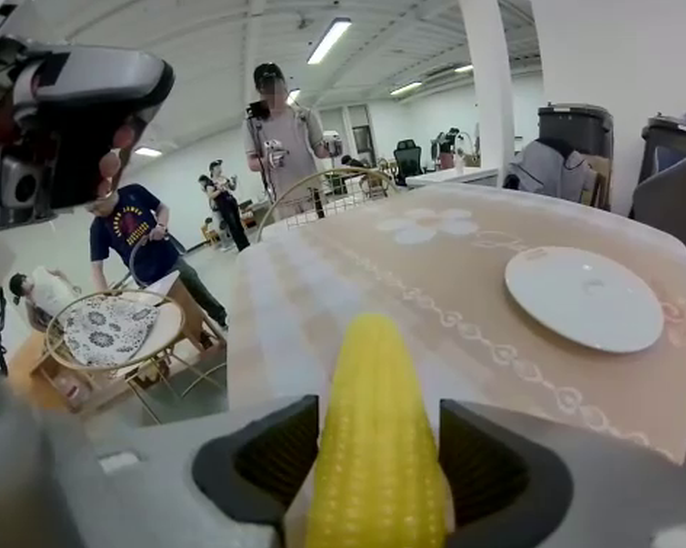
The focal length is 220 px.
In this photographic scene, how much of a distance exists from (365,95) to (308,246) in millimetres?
6566

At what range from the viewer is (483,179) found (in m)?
1.506

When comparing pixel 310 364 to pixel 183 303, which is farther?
pixel 183 303

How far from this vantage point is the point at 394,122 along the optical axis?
5.377m

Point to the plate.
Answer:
(584, 297)

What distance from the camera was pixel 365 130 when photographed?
548.0 centimetres

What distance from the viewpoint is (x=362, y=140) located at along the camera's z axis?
5590 millimetres

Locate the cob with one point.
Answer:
[374,480]

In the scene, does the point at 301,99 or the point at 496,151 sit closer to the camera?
the point at 496,151

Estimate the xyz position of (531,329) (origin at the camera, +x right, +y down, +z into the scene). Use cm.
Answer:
(13.8, 4.0, 12.3)

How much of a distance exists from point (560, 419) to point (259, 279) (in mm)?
352

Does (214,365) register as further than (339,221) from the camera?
Yes

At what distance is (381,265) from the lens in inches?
10.39

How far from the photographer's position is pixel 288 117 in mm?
1207

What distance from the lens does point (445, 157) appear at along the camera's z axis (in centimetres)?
416.0

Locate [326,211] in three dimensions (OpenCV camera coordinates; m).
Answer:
(-0.109, -0.392, 1.366)

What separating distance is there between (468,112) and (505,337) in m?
6.105

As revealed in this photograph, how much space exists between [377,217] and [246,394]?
392 millimetres

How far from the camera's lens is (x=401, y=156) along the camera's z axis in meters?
3.617
